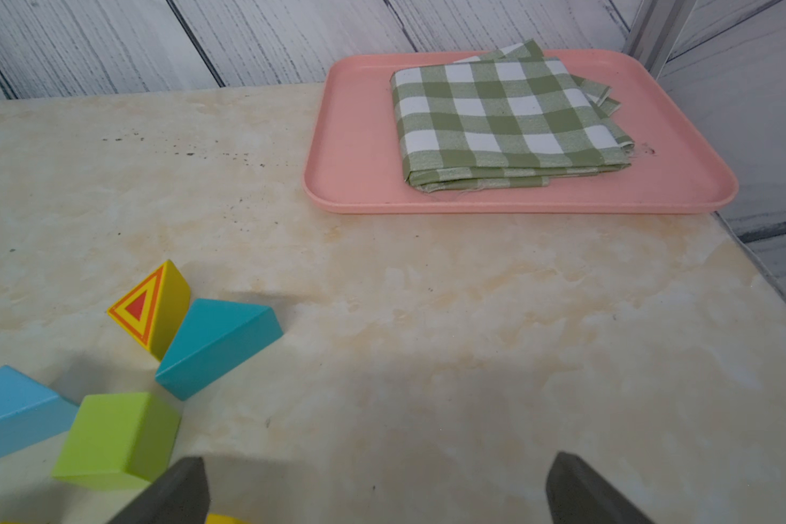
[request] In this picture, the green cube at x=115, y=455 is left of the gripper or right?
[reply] left
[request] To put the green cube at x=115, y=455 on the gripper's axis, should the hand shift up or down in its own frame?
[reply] down
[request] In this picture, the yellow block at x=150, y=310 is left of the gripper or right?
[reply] left
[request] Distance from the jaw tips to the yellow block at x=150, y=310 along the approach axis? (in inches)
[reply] 3.4 inches
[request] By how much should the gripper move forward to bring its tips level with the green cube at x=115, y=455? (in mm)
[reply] 29 millimetres
